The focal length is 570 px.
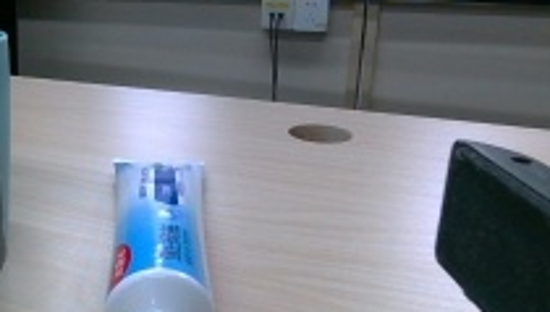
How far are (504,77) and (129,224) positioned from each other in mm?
1373

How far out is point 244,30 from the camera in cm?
150.5

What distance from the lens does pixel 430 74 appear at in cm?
147.7

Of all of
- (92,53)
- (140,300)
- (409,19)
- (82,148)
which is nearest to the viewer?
(140,300)

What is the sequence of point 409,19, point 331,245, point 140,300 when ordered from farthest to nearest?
point 409,19 > point 331,245 > point 140,300

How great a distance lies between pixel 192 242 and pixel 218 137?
0.228m

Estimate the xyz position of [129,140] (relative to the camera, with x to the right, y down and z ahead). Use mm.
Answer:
(-110, -12, 419)

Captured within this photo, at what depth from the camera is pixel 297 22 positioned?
1.470 meters

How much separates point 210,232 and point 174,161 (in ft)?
0.348

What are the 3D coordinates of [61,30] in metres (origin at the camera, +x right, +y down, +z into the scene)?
(-0.631, -0.374, 1.600)

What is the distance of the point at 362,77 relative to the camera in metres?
1.500

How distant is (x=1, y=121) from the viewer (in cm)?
23.4

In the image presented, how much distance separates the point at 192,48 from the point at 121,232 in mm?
1371

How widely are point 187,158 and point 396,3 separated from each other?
3.793 feet

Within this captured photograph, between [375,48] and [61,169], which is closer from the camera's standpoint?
[61,169]

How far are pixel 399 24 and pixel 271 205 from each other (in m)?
1.212

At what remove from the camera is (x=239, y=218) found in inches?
12.19

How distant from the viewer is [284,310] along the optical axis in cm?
23.4

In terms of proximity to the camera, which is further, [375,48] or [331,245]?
[375,48]

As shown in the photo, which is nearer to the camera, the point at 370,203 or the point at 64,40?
the point at 370,203

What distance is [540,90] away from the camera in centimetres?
144.4

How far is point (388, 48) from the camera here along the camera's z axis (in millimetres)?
1473

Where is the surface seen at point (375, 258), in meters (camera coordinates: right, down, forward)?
(0.046, 0.048, 0.281)
